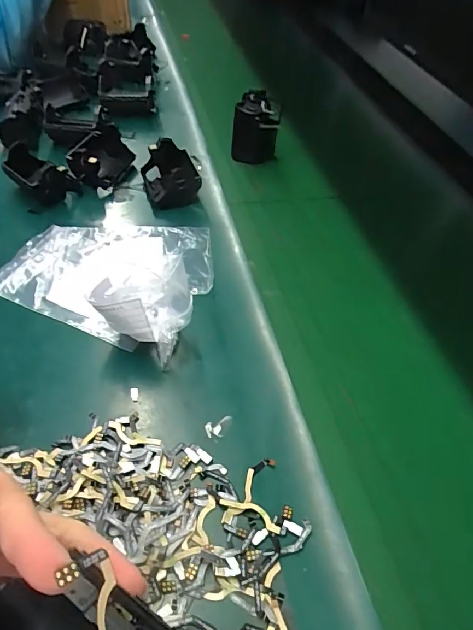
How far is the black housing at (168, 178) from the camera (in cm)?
45.8
